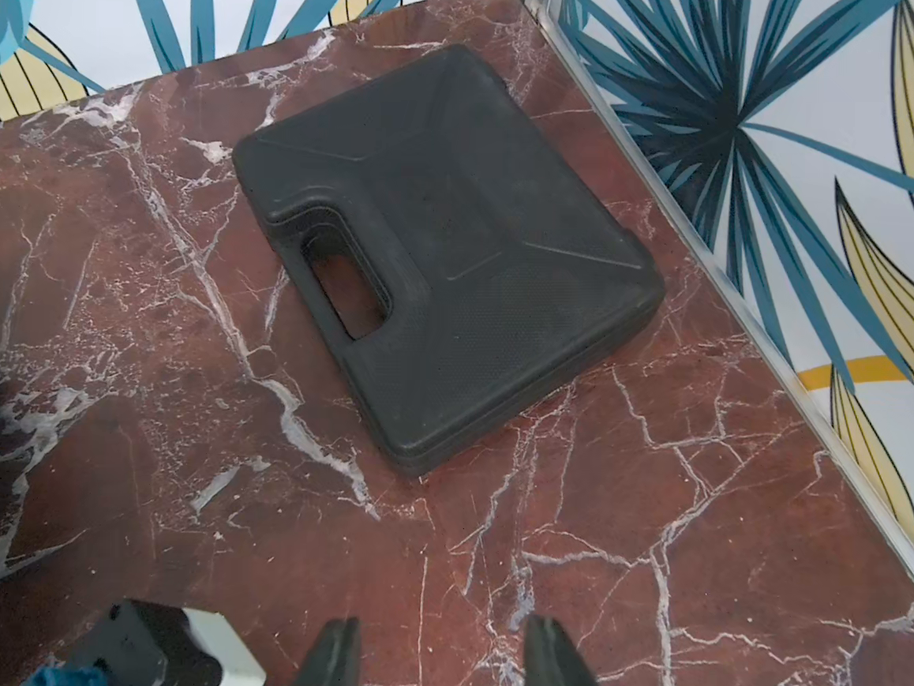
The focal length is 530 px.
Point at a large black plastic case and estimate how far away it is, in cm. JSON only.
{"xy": [412, 176], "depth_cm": 33.5}
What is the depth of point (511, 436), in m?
0.337
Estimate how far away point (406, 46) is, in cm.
47.5
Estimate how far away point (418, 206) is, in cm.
32.6
